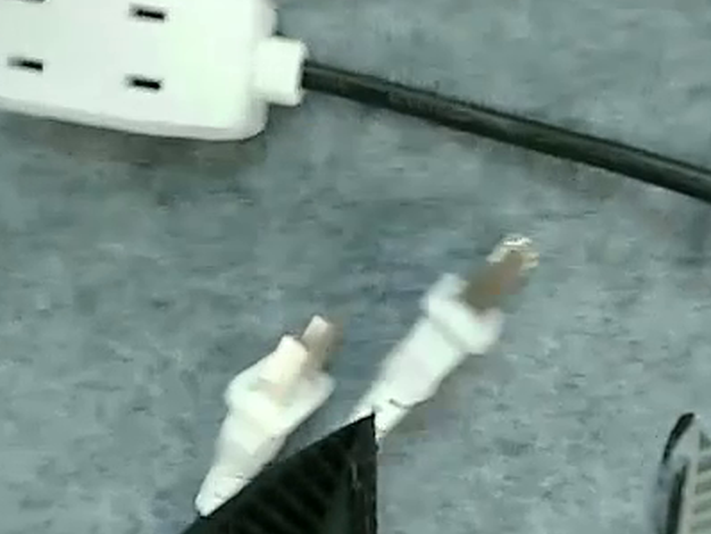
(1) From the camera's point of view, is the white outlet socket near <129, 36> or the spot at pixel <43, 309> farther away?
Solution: the spot at pixel <43, 309>
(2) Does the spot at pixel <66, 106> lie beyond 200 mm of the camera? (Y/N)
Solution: N
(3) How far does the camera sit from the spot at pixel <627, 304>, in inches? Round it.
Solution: 6 in
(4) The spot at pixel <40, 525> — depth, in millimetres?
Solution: 195 mm
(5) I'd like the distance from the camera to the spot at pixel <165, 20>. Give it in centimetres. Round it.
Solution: 14 cm
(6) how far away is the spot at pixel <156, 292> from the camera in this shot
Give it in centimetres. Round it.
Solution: 18 cm
